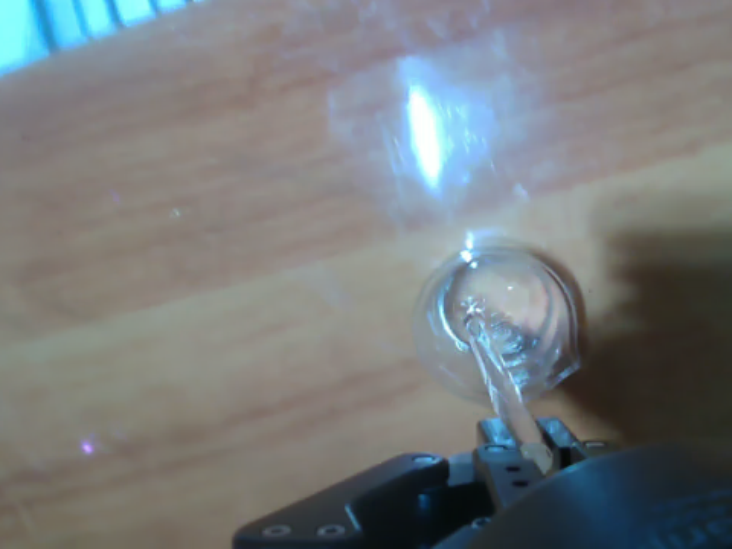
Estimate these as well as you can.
> What's the depth to the spot at pixel (543, 336) (mm)?
374 mm
> How much distance separates the camera from the spot at pixel (185, 235) (mm)?
421 mm
> Judging by depth only, is the spot at pixel (28, 269) nearer to the viewer than the spot at pixel (545, 252)?
nope
> How far away does the spot at pixel (446, 156) sit from the point where this was shot (mm)?
382 mm
> Are the camera and the spot at pixel (61, 171) separated by more than 1000 mm?
nope
